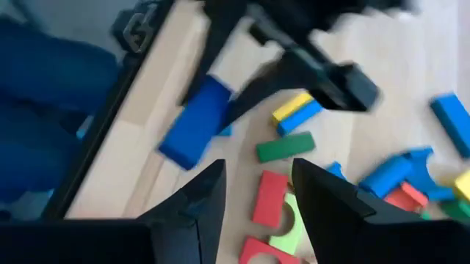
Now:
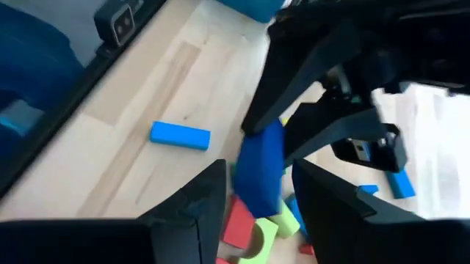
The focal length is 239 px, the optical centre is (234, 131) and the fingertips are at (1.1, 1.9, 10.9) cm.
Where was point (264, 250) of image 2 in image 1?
[295, 228]
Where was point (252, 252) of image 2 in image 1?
[285, 230]
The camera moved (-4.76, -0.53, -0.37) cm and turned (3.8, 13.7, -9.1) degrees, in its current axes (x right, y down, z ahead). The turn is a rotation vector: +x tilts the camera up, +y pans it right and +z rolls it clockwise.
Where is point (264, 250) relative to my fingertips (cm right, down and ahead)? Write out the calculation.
In image 1: (295, 228)
Lens distortion: small
Without the rotation = (295, 228) rotated by (-3.8, -13.7, 9.1) degrees = (220, 248)
Parallax in x = 220 - 264 = -44 px
Pixels from centre = 220 - 234 = -14 px
Depth = (focal length * move right - pixels from centre * move ahead) / parallax = (239 * (-4.76) - (-14) * (-0.37)) / (-44) = (-1137.64 - 5.18) / (-44) = -1142.82 / (-44) = 26.0 cm
Right of the camera = (x - centre x) * depth / focal length = (264 - 234) * 26.0 / 239 = 3.3 cm
Down from the camera = (y - centre y) * depth / focal length = (250 - 131) * 26.0 / 239 = 12.9 cm
Offset = (right, down, depth) - fingertips = (3.3, 12.9, 26.0) - (1.1, 1.9, 10.9) = (2.2, 11.0, 15.1) cm
Between the fingers? no
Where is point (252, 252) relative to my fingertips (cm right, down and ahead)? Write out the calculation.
In image 1: (285, 230)
Lens distortion: small
Without the rotation = (285, 230) rotated by (-3.8, -13.7, 9.1) degrees = (210, 250)
Parallax in x = 210 - 252 = -42 px
Pixels from centre = 210 - 234 = -24 px
Depth = (focal length * move right - pixels from centre * move ahead) / parallax = (239 * (-4.76) - (-24) * (-0.37)) / (-42) = (-1137.64 - 8.88) / (-42) = -1146.52 / (-42) = 27.3 cm
Right of the camera ~ 2.2 cm
Down from the camera ~ 13.9 cm
Offset = (right, down, depth) - fingertips = (2.2, 13.9, 27.3) - (1.1, 1.9, 10.9) = (1.1, 12.0, 16.4) cm
Between the fingers? no
